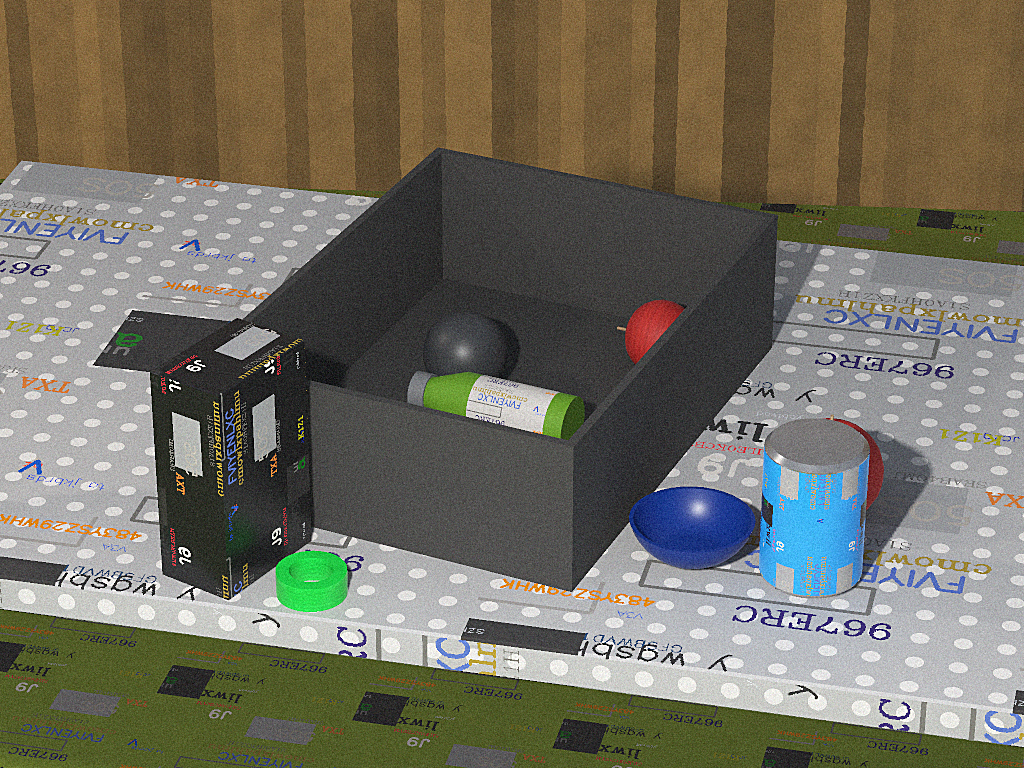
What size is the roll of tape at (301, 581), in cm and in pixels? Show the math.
Real size ~ 5.0 cm
Opposite edges: (276, 581), (347, 581)
Size in the image = 347 - 276 = 71 px
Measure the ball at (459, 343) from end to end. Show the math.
Real size ~ 6.4 cm
Opposite edges: (424, 342), (506, 345)
Size in the image = sqrt((506 - 424)**2 + (345 - 342)**2) = 82 px
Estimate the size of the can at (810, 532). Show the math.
Real size ~ 12.7 cm
Opposite edges: (807, 597), (818, 418)
Size in the image = sqrt((818 - 807)**2 + (597 - 418)**2) = 179 px
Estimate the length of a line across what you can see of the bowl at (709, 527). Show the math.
Real size ~ 8.8 cm
Opposite edges: (631, 527), (753, 527)
Size in the image = 753 - 631 = 122 px
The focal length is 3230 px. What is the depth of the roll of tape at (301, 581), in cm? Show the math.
Distance = focal length * real size / size in the image = 3230 * 5.0 / 71 = 227.5 cm
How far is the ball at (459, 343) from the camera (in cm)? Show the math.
Distance = focal length * real size / size in the image = 3230 * 6.4 / 82 = 252.1 cm
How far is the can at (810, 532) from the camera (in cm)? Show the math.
Distance = focal length * real size / size in the image = 3230 * 12.7 / 179 = 229.2 cm
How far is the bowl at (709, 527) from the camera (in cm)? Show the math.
Distance = focal length * real size / size in the image = 3230 * 8.8 / 122 = 233.0 cm
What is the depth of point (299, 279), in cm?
246.9
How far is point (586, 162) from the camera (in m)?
4.98
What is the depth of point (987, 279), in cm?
272.6
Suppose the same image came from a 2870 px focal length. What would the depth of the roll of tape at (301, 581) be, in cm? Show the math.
Distance = focal length * real size / size in the image = 2870 * 5.0 / 71 = 202.1 cm
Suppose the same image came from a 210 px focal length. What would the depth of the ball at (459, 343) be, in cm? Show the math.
Distance = focal length * real size / size in the image = 210 * 6.4 / 82 = 16.4 cm
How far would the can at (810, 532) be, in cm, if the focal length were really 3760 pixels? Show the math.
Distance = focal length * real size / size in the image = 3760 * 12.7 / 179 = 266.8 cm
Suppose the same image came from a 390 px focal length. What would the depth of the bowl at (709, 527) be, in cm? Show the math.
Distance = focal length * real size / size in the image = 390 * 8.8 / 122 = 28.1 cm
